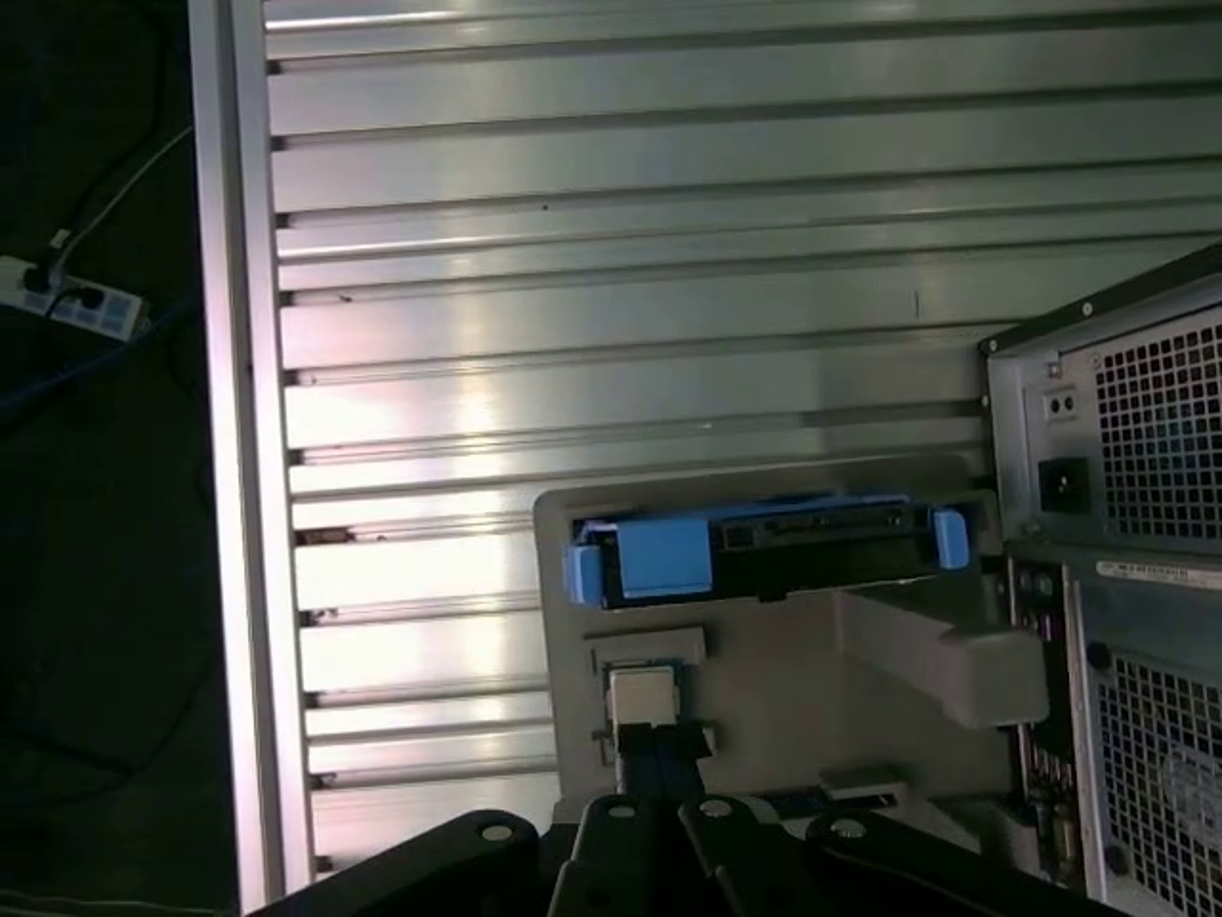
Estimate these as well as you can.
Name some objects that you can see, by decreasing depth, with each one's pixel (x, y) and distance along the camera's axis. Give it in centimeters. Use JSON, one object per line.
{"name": "white power strip", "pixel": [121, 316], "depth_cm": 118.2}
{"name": "silver computer case", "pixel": [1104, 409], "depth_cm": 31.8}

